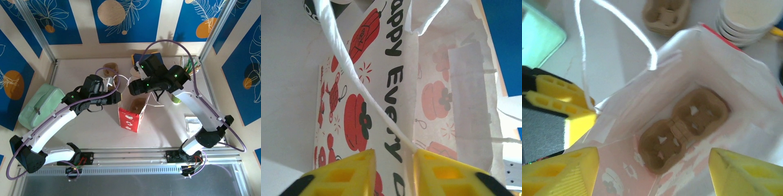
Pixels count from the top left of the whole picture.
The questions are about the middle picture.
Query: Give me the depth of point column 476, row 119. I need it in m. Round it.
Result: It's roughly 0.19 m from the lens.
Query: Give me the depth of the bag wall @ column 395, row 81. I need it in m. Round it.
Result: It's roughly 0.11 m from the lens.
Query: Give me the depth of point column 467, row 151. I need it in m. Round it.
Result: It's roughly 0.19 m from the lens.
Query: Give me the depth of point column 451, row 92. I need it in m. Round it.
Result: It's roughly 0.22 m from the lens.
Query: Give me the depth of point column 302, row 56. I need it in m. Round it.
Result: It's roughly 0.30 m from the lens.
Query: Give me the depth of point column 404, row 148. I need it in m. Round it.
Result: It's roughly 0.09 m from the lens.
